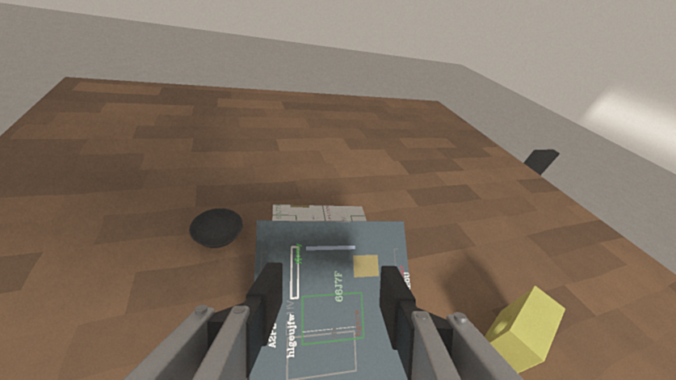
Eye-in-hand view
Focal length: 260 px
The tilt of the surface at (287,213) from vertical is 90 degrees.
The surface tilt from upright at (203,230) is 89 degrees.
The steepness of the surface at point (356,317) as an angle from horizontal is 34 degrees.
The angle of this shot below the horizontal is 40 degrees.
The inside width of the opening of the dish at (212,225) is 0.05 m.
